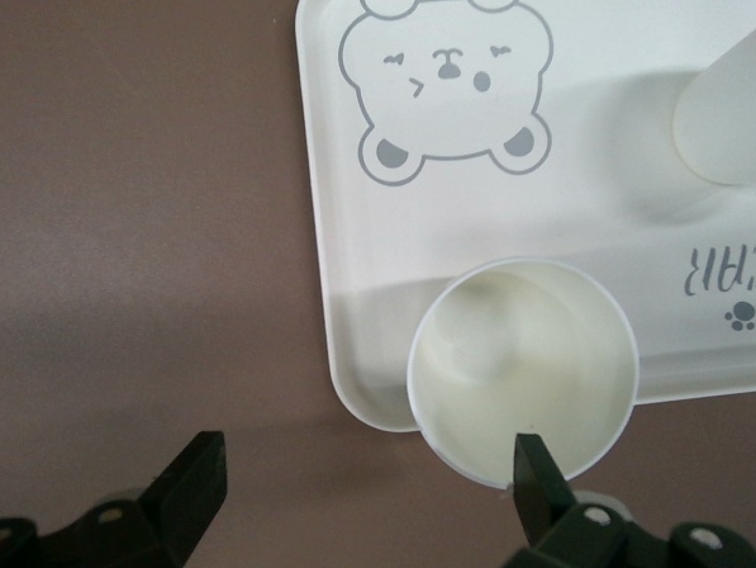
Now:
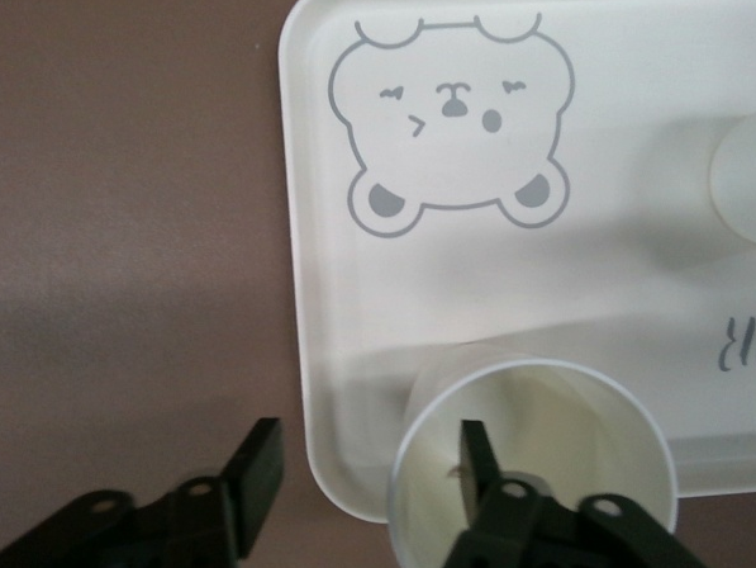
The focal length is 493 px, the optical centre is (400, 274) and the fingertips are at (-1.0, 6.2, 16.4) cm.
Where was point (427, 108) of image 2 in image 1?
[425, 71]
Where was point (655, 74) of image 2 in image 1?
[623, 36]
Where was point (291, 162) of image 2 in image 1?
[309, 122]
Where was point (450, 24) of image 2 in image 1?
out of view
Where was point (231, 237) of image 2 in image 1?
[257, 190]
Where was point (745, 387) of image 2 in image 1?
[707, 309]
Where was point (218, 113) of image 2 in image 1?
[242, 80]
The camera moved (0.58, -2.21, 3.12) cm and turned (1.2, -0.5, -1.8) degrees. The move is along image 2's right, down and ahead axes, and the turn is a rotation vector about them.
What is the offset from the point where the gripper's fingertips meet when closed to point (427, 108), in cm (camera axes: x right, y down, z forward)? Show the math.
Same point in image 1: (425, 71)
Lens distortion: small
With the camera's turn undone = (425, 71) rotated by (-1.2, 0.5, 1.8) degrees = (435, 84)
Shift in y = 84 - 108 = -24 px
Pixels from centre = 84 - 274 = -190 px
Depth = (focal length × move down - pixels from centre × move ahead) / shift = (493 × (-2.21) - (-190) × 3.12) / (-24) = (-1089.53 - (-592.8)) / (-24) = -496.73 / (-24) = 20.7 cm
Right of the camera = (x - centre x) × depth / focal length = (427 - 400) × 20.7 / 493 = 1.1 cm
Down from the camera = (y - centre y) × depth / focal length = (108 - 274) × 20.7 / 493 = -7.0 cm
From the fingertips = (right, down, depth) - fingertips = (1.1, -7.0, 20.7) - (-1.0, 6.2, 16.4) = (2.1, -13.2, 4.3) cm
Would closing now pinch that exact spot? no
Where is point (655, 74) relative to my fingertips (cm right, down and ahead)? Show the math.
Same point in image 1: (623, 36)
Lens distortion: small
With the camera's turn undone = (623, 36) rotated by (-1.2, 0.5, 1.8) degrees = (633, 55)
Shift in x = 633 - 655 = -22 px
Pixels from centre = 633 - 400 = 233 px
Depth = (focal length × move right - pixels from centre × move ahead) / shift = (493 × 0.58 - 233 × 3.12) / (-22) = (285.94 - 726.96) / (-22) = -441.02 / (-22) = 20.0 cm
Right of the camera ≈ 10.5 cm
Down from the camera ≈ -8.2 cm
From the fingertips = (right, down, depth) - fingertips = (10.5, -8.2, 20.0) - (-1.0, 6.2, 16.4) = (11.5, -14.4, 3.6) cm
Would closing now pinch that exact spot? no
